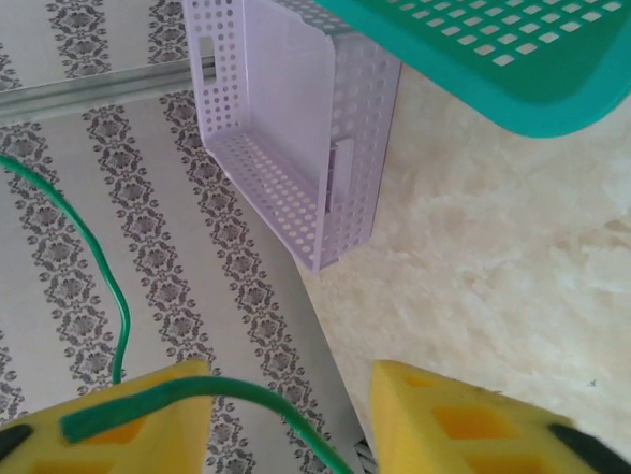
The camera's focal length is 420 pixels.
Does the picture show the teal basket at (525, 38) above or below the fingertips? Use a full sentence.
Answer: In the picture, the teal basket at (525, 38) is above the fingertips.
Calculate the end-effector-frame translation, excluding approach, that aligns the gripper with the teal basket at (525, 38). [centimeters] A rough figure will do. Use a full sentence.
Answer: To point right at the teal basket, I need to shift 11 centimetres to the right and 6 centimetres up.
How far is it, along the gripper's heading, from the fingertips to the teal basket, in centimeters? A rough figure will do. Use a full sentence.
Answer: The approach depth from the fingertips to the teal basket is about 14 centimetres.
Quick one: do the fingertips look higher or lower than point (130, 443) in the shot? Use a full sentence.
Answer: In the shot, the fingertips appear higher than point (130, 443).
